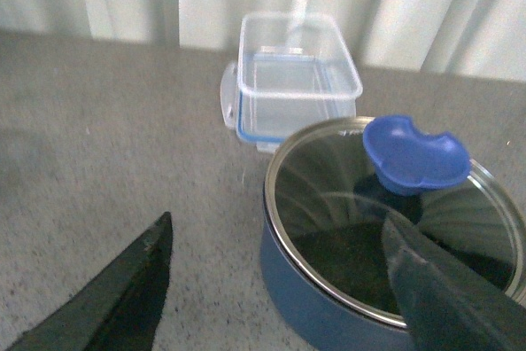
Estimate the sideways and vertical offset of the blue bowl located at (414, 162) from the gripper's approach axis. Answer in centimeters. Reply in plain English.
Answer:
It's 10.3 centimetres right and 5.5 centimetres down in the gripper's frame.
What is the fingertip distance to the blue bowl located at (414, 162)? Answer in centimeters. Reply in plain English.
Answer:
It measures 16.4 centimetres.
